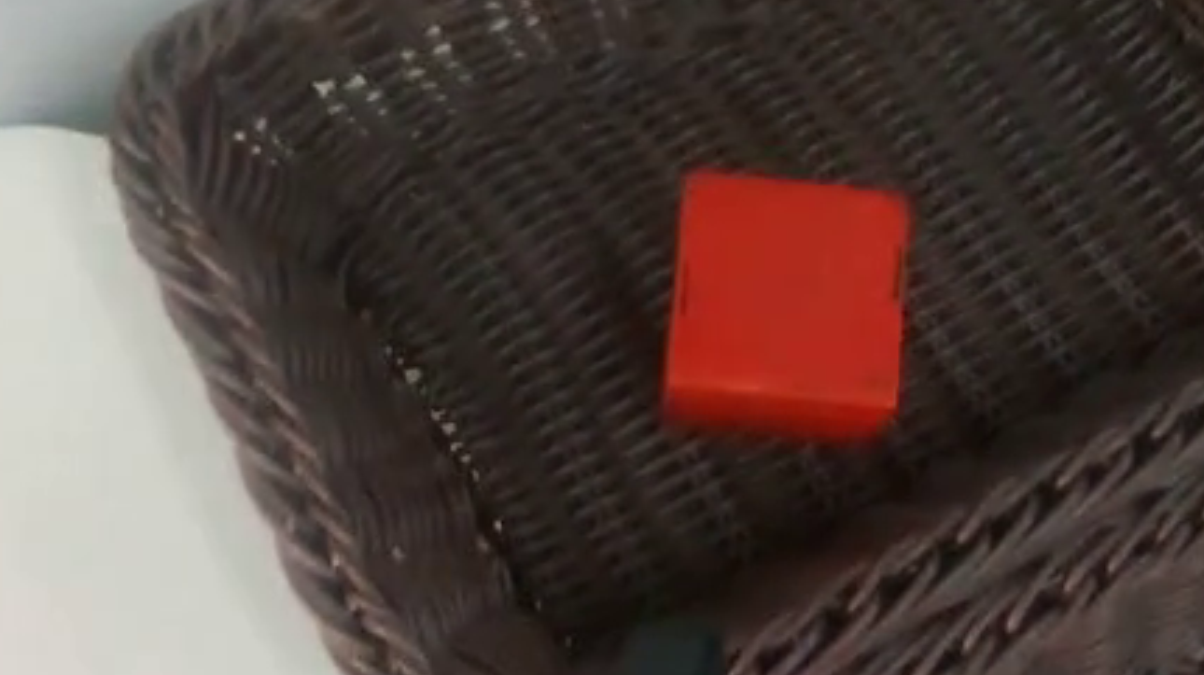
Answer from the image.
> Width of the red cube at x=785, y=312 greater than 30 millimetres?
yes
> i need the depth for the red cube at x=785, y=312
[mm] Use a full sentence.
In camera coordinates, the red cube at x=785, y=312 has a depth of 370 millimetres.
